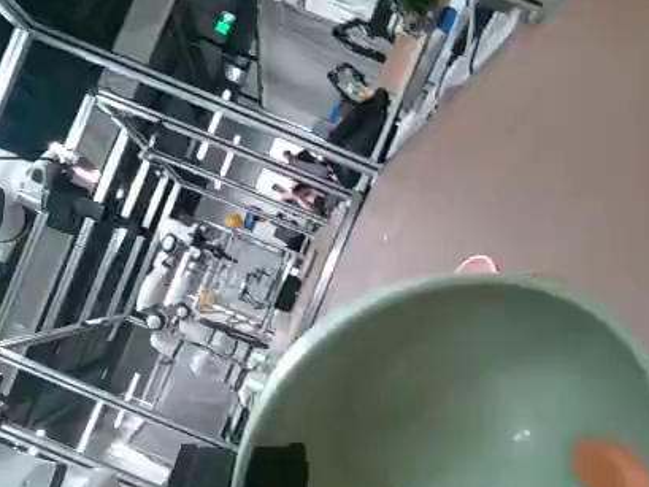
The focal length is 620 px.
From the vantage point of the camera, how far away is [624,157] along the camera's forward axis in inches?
15.60

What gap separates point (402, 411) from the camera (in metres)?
0.171

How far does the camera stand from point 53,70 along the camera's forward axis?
179.64 inches

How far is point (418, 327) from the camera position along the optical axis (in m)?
0.156

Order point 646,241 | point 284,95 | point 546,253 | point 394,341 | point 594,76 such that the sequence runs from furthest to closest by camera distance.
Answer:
1. point 284,95
2. point 594,76
3. point 546,253
4. point 646,241
5. point 394,341

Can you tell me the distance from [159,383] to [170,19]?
317.4 centimetres

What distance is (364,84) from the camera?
3.683 meters

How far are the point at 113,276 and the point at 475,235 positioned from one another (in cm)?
414.7

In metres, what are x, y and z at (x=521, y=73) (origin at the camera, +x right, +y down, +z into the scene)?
(0.227, -0.196, 0.742)

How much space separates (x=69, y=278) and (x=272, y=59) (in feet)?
10.820

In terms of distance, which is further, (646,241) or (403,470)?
(646,241)

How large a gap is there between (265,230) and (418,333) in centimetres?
503.3

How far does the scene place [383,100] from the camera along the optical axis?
259.3 cm

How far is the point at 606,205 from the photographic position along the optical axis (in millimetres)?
390

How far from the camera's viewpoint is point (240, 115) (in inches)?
75.87

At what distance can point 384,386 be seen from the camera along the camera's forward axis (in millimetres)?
167

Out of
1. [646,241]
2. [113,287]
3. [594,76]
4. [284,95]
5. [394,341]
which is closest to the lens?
[394,341]

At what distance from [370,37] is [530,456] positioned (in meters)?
3.335

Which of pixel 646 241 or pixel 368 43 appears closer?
pixel 646 241

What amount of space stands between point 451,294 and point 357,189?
97.93 inches

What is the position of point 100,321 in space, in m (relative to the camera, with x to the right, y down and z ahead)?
(-1.457, 0.506, 3.881)

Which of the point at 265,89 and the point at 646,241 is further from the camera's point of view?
the point at 265,89

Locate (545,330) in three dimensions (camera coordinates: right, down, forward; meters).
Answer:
(0.054, 0.022, 0.154)
